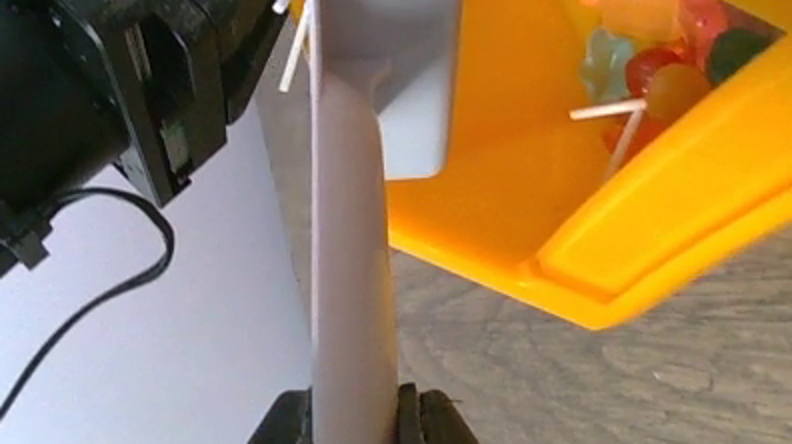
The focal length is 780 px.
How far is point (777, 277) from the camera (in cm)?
17.5
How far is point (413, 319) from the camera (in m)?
0.407
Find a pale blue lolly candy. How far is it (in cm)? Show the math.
Location: (607, 55)
Endpoints: (601, 102), (611, 33)
Size in pixels = √((611 − 601)² + (102 − 33)²) = 70 px
True size ≈ 1.9 cm
Distance = focal length × true size / size in pixels = 780 × 1.9 / 70 = 21.2 cm
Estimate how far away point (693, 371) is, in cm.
20.9
